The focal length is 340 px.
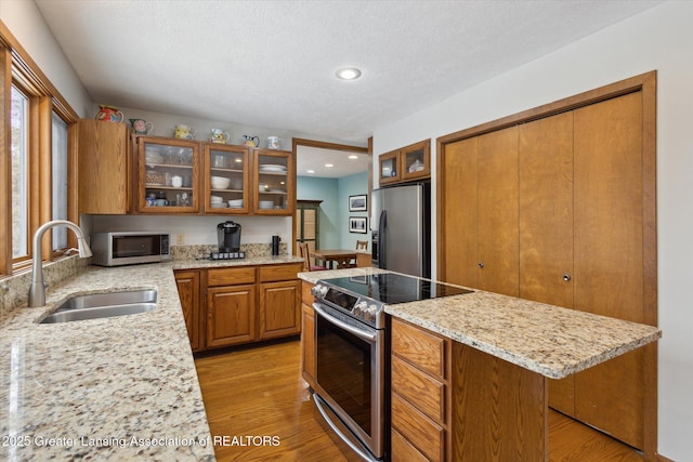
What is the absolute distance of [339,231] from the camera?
341 inches

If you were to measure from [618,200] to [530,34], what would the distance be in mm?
1108

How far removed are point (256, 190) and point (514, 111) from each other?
8.22 ft

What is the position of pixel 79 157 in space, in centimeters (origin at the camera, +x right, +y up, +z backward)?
(-212, 59, -271)

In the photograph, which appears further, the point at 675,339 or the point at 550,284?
the point at 550,284

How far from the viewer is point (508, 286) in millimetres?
2588

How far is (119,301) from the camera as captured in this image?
1987 mm

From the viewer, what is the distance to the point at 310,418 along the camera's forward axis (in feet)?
7.16

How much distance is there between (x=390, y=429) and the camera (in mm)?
1636

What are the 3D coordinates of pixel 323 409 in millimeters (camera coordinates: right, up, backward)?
(-148, -1138, -2176)

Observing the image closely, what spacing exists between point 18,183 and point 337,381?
7.06 ft

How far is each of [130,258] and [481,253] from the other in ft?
9.94

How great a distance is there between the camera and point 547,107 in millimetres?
2281

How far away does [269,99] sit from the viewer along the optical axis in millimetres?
3055

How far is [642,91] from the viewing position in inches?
71.9

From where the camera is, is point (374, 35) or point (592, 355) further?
point (374, 35)

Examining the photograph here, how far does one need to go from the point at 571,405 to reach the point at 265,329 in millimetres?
2565

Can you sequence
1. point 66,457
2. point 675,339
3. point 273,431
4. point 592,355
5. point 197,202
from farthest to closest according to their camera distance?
point 197,202 > point 273,431 > point 675,339 > point 592,355 > point 66,457

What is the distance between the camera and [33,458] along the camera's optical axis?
53 cm

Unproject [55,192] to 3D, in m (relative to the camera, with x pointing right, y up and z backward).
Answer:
(-2.09, 0.28, -2.46)

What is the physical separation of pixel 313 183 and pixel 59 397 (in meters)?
7.82

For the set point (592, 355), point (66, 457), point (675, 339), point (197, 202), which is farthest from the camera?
point (197, 202)

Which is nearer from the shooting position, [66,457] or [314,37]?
[66,457]
